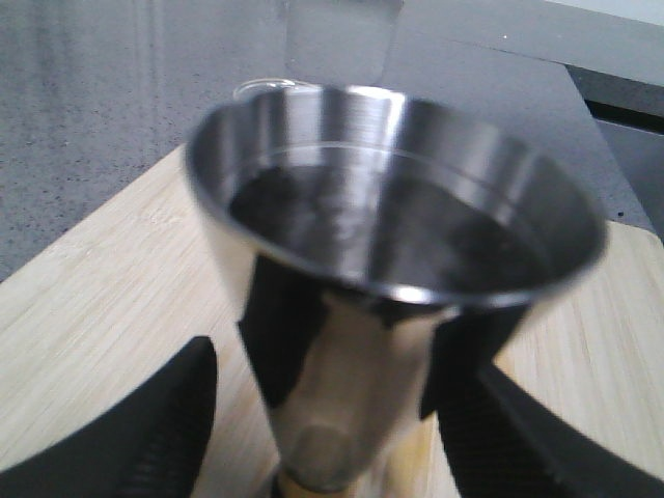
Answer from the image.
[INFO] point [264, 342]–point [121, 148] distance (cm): 28.7
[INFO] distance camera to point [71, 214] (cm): 25.7
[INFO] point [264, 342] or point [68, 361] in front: point [264, 342]
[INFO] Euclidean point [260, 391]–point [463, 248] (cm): 4.3
